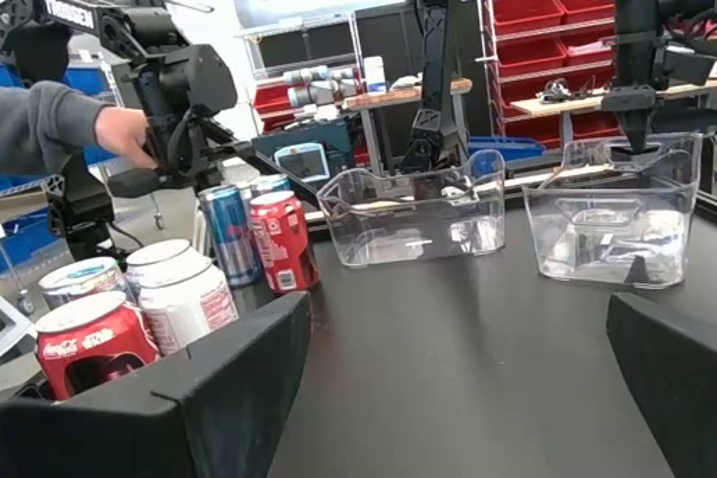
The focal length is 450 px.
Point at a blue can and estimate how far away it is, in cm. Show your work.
Position in the image: (227, 216)
Opposite edges: (217, 186), (247, 284)
Apparent span = sqrt((247 - 217)^2 + (284 - 186)^2) = 102 px
True span ≈ 14.2 cm
Distance from the camera = focal length * true span / apparent span = 450 * 14.2 / 102 = 62.6 cm
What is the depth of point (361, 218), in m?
0.607
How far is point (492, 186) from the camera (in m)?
0.579
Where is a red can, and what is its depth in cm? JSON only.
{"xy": [97, 345], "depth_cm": 29.7}
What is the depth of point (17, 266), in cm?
273.8
